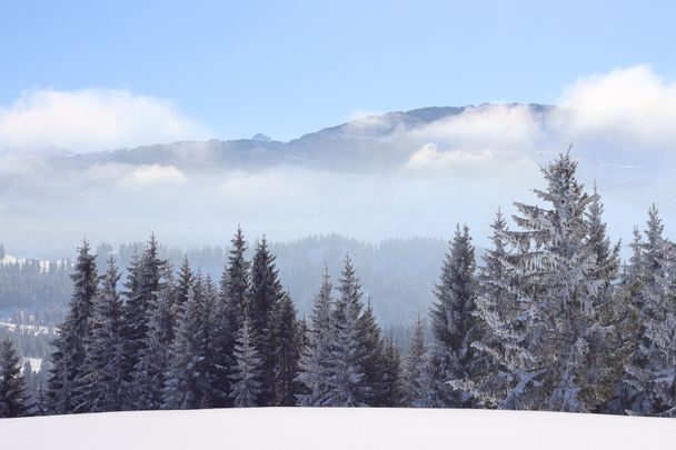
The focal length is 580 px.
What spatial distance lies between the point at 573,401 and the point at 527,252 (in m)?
4.97

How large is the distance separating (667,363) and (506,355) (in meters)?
6.56

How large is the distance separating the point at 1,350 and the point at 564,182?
37.9 metres

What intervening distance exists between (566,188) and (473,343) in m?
6.40

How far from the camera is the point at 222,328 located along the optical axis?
38.5 metres

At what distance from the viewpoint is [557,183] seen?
65.8ft

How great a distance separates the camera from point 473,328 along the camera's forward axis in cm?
2730

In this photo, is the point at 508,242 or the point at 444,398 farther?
the point at 444,398

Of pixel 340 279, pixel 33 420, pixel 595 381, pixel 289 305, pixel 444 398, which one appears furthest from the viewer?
pixel 289 305

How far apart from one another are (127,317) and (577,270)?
30.9 metres

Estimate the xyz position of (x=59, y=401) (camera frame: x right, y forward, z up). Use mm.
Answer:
(-18607, 39031, -11810)

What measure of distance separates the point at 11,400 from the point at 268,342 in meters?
17.4

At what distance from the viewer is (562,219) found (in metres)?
19.4

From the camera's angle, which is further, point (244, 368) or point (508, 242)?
point (244, 368)

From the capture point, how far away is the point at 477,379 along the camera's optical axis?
79.1ft

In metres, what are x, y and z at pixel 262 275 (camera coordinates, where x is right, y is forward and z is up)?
(-5.24, 40.81, -3.50)

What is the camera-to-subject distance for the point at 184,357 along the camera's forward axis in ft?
116

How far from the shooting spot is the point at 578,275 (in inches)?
739

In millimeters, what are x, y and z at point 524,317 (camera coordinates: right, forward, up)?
(6246, 19594, -3095)

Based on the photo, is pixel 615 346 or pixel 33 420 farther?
pixel 615 346

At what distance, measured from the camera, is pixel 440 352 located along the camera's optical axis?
27.7m

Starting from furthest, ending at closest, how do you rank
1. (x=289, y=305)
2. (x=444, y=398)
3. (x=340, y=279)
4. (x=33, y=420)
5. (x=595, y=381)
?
(x=289, y=305) → (x=340, y=279) → (x=444, y=398) → (x=595, y=381) → (x=33, y=420)

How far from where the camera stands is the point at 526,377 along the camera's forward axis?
768 inches
